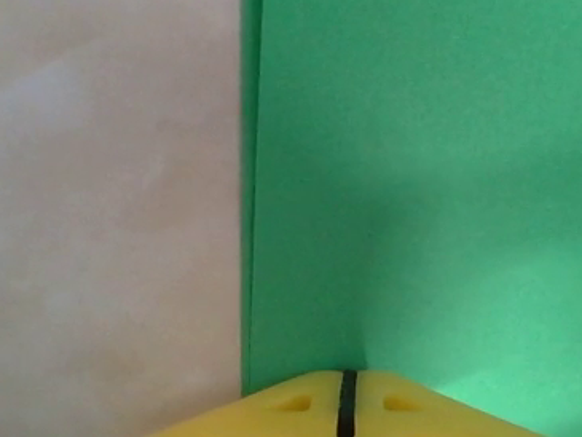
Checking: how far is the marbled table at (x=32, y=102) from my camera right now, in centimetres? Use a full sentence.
The camera's distance to the marbled table at (x=32, y=102) comes out to 7 cm.
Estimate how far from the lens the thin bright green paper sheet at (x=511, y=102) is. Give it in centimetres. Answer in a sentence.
Looking through the camera, the thin bright green paper sheet at (x=511, y=102) is about 8 cm away.
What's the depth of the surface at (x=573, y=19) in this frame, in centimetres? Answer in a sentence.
From the lens, the surface at (x=573, y=19) is about 8 cm away.
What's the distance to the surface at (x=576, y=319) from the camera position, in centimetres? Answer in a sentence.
In camera coordinates, the surface at (x=576, y=319) has a depth of 10 cm.
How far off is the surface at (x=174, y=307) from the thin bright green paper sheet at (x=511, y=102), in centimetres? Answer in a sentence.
Between the thin bright green paper sheet at (x=511, y=102) and the surface at (x=174, y=307), the distance is 5 cm.
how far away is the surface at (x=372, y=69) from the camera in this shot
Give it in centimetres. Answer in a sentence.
The distance between the lens and the surface at (x=372, y=69) is 7 cm.
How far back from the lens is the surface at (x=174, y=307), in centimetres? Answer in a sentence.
The surface at (x=174, y=307) has a depth from the camera of 8 cm.
